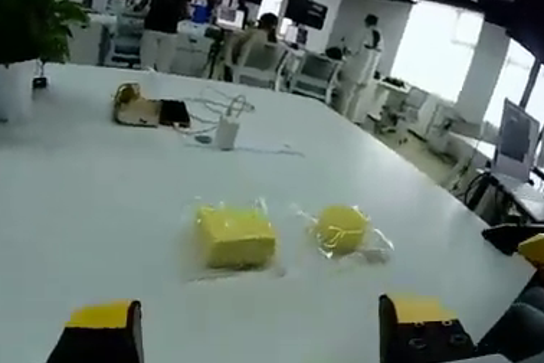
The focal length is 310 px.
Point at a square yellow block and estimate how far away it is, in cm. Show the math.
Pixel: (236, 235)
Edge pixels: (199, 236), (274, 236)
Size in the image = 274 − 199 = 75 px
True size ≈ 9.1 cm
Depth = focal length × true size / size in the image = 310 × 9.1 / 75 = 37.6 cm
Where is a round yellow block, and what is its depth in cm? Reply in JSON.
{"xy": [343, 223], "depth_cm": 44.1}
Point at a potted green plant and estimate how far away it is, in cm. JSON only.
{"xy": [19, 26], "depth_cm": 39.1}
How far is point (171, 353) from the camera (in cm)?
22.9
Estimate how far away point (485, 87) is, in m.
3.800
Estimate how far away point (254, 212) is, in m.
0.403
